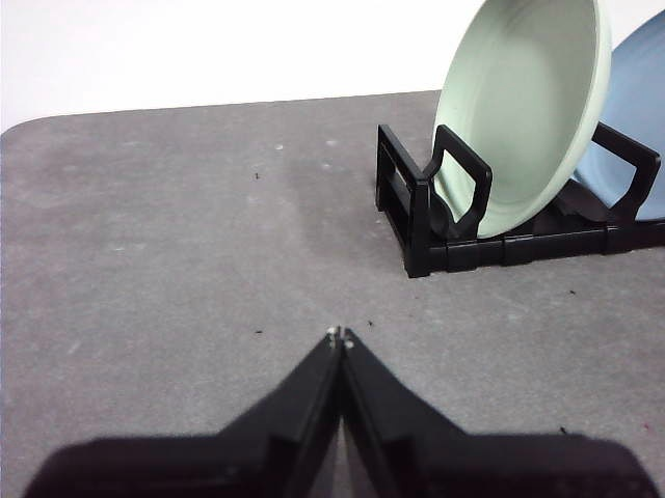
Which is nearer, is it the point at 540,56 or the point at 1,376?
the point at 1,376

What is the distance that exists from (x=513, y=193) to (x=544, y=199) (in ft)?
0.16

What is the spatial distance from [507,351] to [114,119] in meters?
0.60

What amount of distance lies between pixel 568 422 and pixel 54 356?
29.1 cm

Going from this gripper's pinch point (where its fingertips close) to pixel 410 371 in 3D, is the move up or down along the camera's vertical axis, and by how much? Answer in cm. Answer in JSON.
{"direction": "down", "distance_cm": 4.3}

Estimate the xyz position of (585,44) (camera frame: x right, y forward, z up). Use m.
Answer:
(0.146, 0.282, 0.123)

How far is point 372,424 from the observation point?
0.268 ft

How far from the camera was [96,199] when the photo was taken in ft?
1.49

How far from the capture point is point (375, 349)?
285 mm

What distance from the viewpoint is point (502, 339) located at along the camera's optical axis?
0.946 feet

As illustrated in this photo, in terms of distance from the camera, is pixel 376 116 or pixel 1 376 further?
pixel 376 116

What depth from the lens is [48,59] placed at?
64.1cm

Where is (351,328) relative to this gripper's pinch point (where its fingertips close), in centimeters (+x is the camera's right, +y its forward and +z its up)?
(0.7, 16.7, -2.3)

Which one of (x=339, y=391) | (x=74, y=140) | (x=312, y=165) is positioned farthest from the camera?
(x=74, y=140)

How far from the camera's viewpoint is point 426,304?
1.042 ft

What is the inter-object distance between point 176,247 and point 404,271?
0.18 metres

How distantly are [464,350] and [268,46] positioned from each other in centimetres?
55.9

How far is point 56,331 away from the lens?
30.2 cm

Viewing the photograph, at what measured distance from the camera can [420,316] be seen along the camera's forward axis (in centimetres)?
30.8

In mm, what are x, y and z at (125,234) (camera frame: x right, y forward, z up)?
(-181, 399, 12)

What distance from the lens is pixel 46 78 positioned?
65.2 cm

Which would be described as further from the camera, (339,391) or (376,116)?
(376,116)

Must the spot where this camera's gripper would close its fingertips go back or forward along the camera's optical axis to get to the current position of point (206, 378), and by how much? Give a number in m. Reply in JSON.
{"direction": "forward", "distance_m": 0.136}

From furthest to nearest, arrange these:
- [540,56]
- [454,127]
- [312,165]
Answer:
[312,165], [454,127], [540,56]

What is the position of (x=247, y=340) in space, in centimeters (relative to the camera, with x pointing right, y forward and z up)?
(-5.7, 29.2, -5.7)

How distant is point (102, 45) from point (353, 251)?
1.684 ft

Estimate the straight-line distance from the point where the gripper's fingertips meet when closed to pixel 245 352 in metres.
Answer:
0.17
